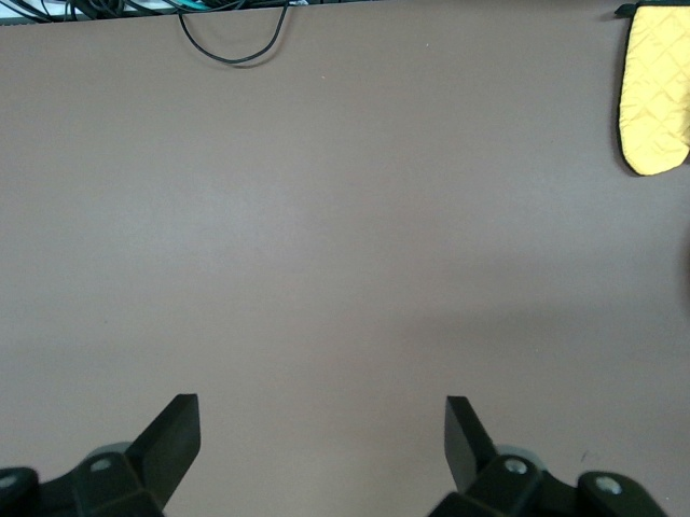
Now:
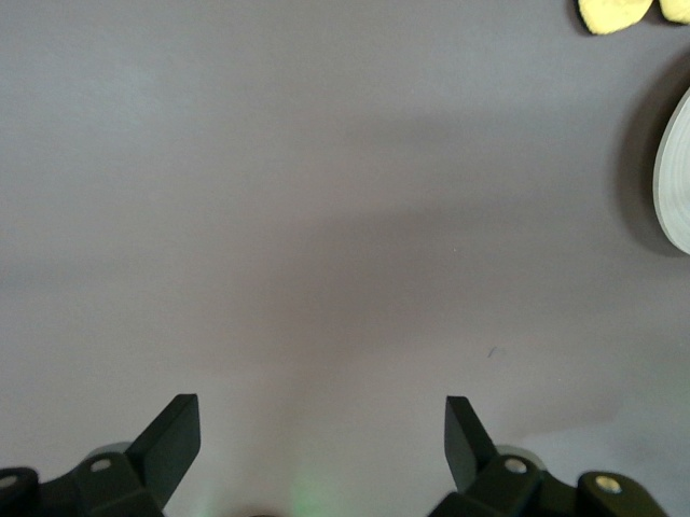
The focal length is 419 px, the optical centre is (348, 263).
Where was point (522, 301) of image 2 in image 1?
[610, 404]
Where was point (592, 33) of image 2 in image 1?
[640, 175]
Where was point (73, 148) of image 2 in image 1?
[246, 262]
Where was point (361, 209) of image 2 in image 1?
[453, 312]
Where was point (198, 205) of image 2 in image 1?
[326, 305]
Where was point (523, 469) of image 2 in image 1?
on the gripper
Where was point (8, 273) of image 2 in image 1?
[186, 351]
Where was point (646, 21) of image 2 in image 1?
[686, 164]
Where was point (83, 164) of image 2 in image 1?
[250, 273]
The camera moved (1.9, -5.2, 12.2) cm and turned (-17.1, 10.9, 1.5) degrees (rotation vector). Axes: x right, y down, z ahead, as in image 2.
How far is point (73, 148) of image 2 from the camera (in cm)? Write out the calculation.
Same point in image 1: (246, 262)
Lens distortion: small
Corrected for the turn = (246, 262) rotated by (17.1, -10.9, -1.5) degrees = (147, 132)
Shift in x = 147 - 73 = 74 px
Pixels from centre = 147 - 348 = -201 px
Depth = (focal length * move right - pixels from centre * move ahead) / shift = (419 * 1.9 - (-201) * 12.2) / 74 = (796.1 - (-2452.2)) / 74 = 3248.3 / 74 = 43.9 cm
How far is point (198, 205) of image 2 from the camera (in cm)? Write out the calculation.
Same point in image 1: (326, 305)
Lens distortion: small
Corrected for the turn = (326, 305) rotated by (17.1, -10.9, -1.5) degrees = (242, 179)
Shift in x = 242 - 198 = 44 px
Pixels from centre = 242 - 348 = -106 px
Depth = (focal length * move right - pixels from centre * move ahead) / shift = (419 * 1.9 - (-106) * 12.2) / 44 = (796.1 - (-1293.2)) / 44 = 2089.3 / 44 = 47.5 cm
